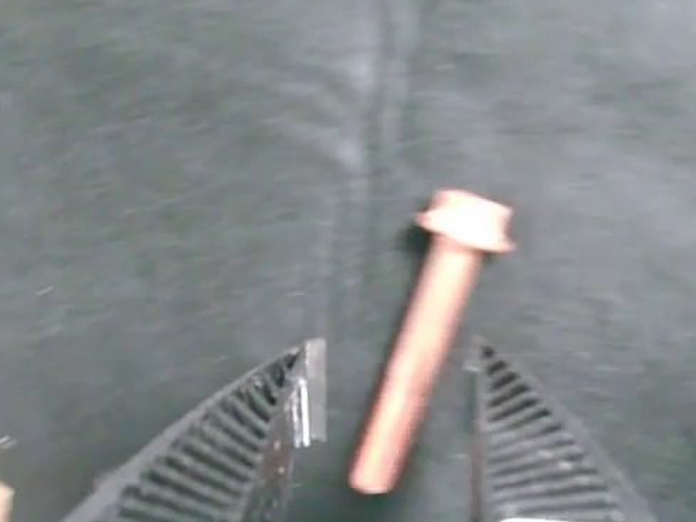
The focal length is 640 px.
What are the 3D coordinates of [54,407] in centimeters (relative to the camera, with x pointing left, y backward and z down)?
(8.0, -18.1, 4.0)

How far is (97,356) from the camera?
0.578ft

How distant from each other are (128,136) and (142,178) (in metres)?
0.011

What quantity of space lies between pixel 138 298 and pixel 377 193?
2.75 inches

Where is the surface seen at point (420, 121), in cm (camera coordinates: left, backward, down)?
(-1.7, -14.9, -3.2)

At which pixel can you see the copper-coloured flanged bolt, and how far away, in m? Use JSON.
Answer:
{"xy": [431, 332], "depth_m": 0.149}

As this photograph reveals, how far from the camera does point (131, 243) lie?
17.0 centimetres

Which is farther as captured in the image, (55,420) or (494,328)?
(55,420)

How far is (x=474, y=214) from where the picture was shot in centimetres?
14.3

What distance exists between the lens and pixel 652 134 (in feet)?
0.448

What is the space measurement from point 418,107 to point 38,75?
0.101 m

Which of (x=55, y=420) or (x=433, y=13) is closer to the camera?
(x=433, y=13)

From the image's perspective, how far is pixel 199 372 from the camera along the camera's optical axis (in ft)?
0.555

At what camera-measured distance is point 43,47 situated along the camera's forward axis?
0.561ft

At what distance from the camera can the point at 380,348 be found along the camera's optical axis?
0.157 metres

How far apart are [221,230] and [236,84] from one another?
3.6 cm

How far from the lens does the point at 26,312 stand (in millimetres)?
180
